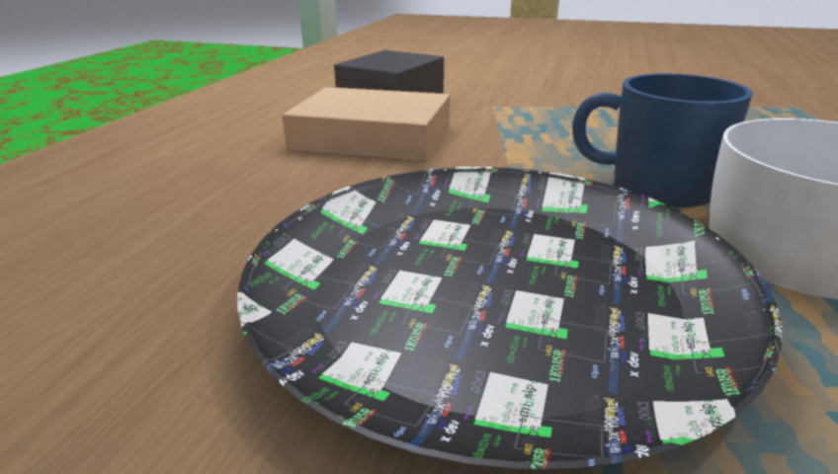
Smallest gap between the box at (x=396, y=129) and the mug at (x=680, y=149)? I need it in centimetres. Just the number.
11
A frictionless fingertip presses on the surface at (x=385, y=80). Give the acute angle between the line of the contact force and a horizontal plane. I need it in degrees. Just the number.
0
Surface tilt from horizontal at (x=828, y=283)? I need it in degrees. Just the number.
78
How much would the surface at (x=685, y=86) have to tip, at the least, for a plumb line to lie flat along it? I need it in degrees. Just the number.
2
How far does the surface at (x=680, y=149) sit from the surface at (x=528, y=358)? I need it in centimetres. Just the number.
20
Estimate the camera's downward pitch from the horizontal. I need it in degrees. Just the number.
29
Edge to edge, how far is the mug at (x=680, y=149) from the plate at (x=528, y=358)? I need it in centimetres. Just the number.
3
